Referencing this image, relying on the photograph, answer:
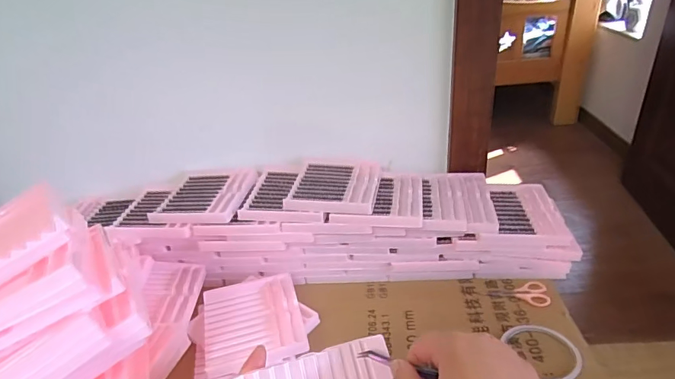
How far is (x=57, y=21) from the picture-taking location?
825mm

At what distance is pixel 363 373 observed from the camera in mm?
385

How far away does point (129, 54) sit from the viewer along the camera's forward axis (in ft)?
3.040

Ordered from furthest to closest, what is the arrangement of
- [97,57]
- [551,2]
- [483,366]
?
[551,2] > [97,57] > [483,366]

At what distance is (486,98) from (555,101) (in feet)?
6.560

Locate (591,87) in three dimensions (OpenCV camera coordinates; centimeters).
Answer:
(139.3, -55.7, 241.3)

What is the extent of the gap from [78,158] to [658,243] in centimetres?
177.8

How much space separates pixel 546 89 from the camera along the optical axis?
96.33 inches

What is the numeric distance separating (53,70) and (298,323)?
2.280ft

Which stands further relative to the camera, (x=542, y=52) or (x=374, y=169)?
(x=542, y=52)

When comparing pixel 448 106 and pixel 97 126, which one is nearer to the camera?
pixel 448 106

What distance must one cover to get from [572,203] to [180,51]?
153.1 cm

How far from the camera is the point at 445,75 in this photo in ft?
2.336

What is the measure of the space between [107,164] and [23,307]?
0.710 meters

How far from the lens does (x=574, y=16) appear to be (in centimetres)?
222.2

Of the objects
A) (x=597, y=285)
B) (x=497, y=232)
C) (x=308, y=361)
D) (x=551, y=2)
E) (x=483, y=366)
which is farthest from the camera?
(x=551, y=2)

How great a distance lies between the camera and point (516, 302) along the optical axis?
2.122 feet

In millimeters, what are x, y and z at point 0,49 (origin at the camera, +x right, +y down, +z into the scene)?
(-598, -249, 781)

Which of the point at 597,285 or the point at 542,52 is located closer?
the point at 597,285

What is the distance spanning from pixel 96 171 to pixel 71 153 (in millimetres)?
62

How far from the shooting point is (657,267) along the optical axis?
1395 millimetres

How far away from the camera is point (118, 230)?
66.8 cm

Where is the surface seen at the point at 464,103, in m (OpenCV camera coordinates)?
(0.205, -0.138, 0.711)
